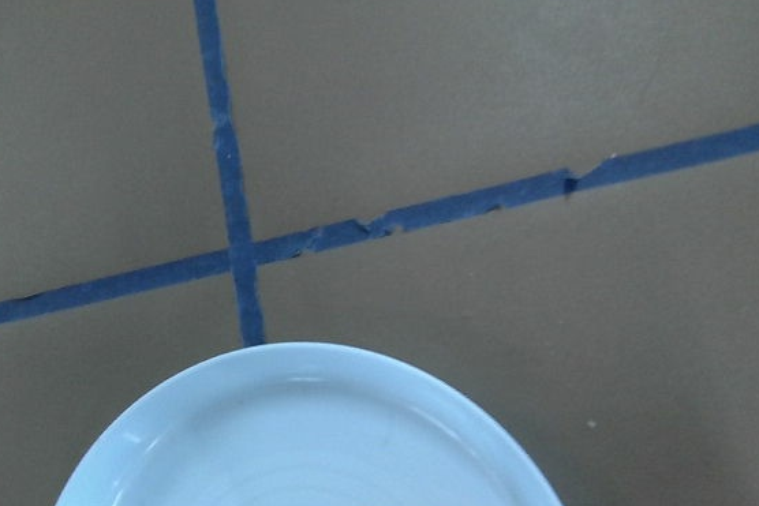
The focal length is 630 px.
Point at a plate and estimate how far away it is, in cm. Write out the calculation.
Position in the image: (268, 446)
Edges: (61, 497), (555, 494)
Apparent size = sqrt((555 - 61)^2 + (497 - 494)^2) = 494 px
Real size ≈ 16.9 cm
Depth = focal length * real size / apparent size = 630 * 16.9 / 494 = 21.6 cm
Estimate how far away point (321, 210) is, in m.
0.247
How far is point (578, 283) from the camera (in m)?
0.221
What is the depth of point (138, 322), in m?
0.254
